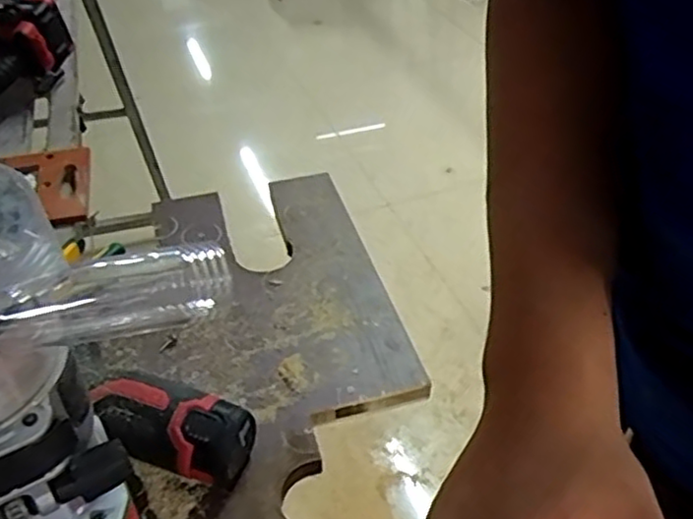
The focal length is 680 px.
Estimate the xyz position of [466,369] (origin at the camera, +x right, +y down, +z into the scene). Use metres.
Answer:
(0.284, 0.263, 1.637)

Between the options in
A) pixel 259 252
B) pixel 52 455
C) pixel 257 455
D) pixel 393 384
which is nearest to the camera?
pixel 52 455

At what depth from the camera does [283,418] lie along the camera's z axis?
1.476ft

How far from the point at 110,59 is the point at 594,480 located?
5.568 ft

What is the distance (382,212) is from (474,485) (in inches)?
72.38

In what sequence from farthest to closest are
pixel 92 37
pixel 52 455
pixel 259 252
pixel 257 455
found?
pixel 259 252 > pixel 92 37 > pixel 257 455 > pixel 52 455

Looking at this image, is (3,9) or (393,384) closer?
(393,384)

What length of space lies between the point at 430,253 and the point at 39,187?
54.67 inches

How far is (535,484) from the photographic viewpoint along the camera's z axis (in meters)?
0.259

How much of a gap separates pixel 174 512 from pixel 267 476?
59mm

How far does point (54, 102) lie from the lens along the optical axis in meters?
0.840

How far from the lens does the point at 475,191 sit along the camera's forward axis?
214.2 centimetres

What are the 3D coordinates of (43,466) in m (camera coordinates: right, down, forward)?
(-0.105, 0.072, 0.229)

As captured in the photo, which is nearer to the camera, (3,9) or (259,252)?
(3,9)

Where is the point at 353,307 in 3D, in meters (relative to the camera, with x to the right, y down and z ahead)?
(0.005, 0.037, 0.529)

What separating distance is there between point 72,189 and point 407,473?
0.989 meters

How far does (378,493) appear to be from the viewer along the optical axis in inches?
54.59

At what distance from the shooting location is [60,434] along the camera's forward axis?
229 millimetres

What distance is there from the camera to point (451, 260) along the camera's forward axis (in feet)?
6.340

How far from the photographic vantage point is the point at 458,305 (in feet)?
6.005

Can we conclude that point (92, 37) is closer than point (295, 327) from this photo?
No

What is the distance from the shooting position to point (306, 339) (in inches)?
19.89

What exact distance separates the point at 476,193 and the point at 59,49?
4.963 ft
